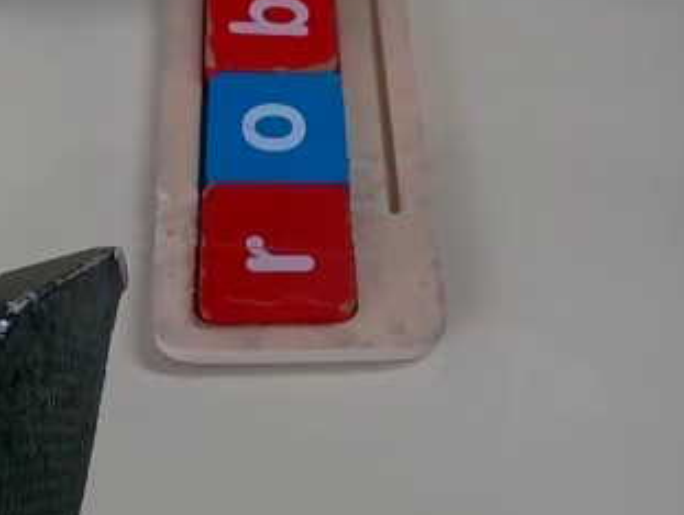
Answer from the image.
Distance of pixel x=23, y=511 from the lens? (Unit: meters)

Depth: 0.074 meters.

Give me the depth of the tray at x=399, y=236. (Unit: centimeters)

Somewhere near 18.8 centimeters.

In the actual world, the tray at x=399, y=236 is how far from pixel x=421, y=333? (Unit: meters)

Roughly 0.023 meters.

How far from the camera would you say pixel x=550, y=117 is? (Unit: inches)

It's roughly 8.3 inches from the lens.

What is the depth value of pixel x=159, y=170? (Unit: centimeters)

Roughly 18.5 centimeters.

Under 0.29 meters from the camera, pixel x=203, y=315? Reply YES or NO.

YES

